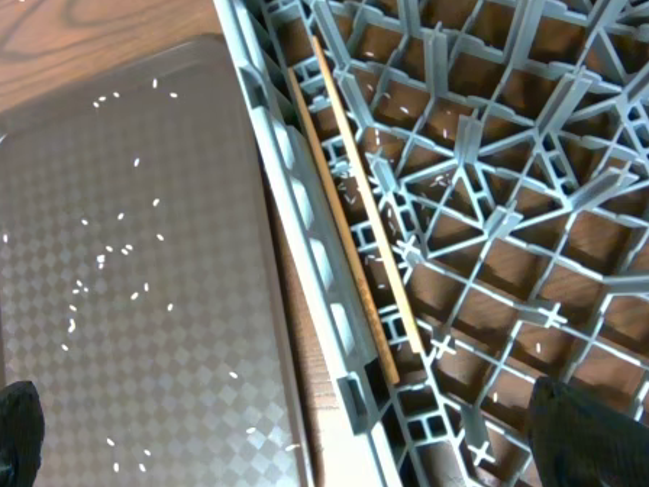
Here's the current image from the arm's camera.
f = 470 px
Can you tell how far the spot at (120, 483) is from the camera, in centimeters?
Around 37.4cm.
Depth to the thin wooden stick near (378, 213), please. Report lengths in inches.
Around 12.9in.
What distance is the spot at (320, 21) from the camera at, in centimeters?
Around 29.7cm.
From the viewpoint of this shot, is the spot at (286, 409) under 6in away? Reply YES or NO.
NO.
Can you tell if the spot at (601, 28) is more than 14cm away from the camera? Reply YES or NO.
YES.
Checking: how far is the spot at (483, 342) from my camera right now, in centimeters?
Around 32.1cm.
